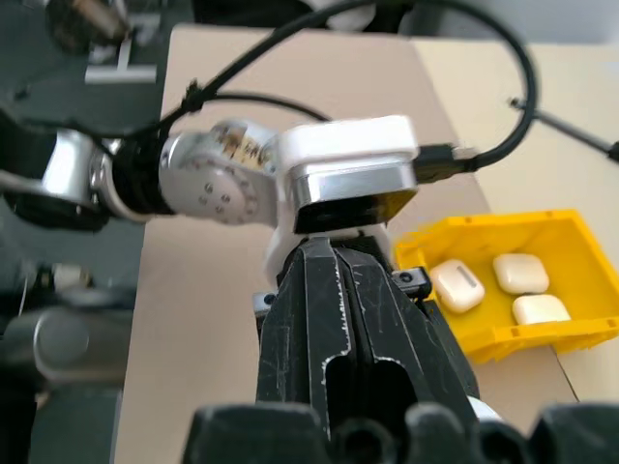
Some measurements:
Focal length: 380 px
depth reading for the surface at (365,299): 6.8 centimeters.
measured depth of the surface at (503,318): 36.2 centimeters.
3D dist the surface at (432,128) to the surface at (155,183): 37.9 centimeters.
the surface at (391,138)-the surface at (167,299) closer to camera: The surface at (391,138).
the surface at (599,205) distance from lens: 46.4 centimeters.
